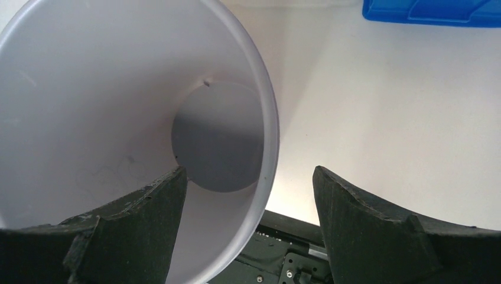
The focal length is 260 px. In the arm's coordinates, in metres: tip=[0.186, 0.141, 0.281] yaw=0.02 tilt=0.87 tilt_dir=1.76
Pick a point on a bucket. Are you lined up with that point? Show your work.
Bucket: at (136, 91)
Spot straight below the gripper: (285, 146)
Gap right in the picture ≈ -0.177 m
Gap up in the picture ≈ 0.075 m
Picture right, in the arm's axes = (cos(yaw), sin(yaw)) = (cos(0.02), sin(0.02)) = (1.000, 0.020)
Picture up, in the arm's axes = (-sin(yaw), cos(yaw)) = (-0.020, 1.000)
Move = gap right * picture right + gap up * picture up = -0.177 * (1.000, 0.020) + 0.075 * (-0.020, 1.000) = (-0.178, 0.071) m
New position = tip + move = (0.186, 0.141) + (-0.178, 0.071) = (0.008, 0.212) m
Distance to move = sqrt((-0.178)^2 + 0.071^2) = 0.192 m
Lined up (within 0.02 m)? 0.192 >= 0.02, so no
